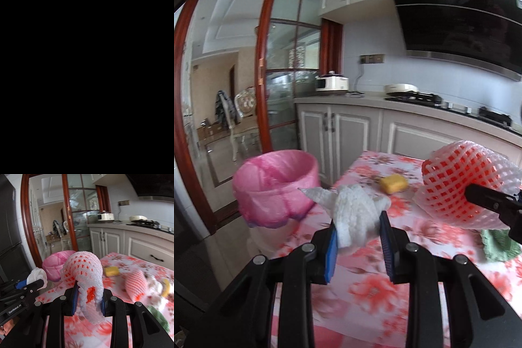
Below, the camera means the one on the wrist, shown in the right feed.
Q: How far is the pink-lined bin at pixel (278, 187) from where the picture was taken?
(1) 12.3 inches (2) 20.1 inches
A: 1
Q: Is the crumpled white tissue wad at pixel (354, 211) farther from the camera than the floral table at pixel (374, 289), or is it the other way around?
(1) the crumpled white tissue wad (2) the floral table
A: 2
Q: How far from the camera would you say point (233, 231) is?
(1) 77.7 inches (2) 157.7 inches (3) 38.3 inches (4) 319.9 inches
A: 3
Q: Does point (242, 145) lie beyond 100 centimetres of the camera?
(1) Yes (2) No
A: 1
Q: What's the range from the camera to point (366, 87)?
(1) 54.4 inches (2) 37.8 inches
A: 1
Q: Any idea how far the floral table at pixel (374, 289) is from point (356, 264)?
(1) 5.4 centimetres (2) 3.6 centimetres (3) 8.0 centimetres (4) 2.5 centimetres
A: 1
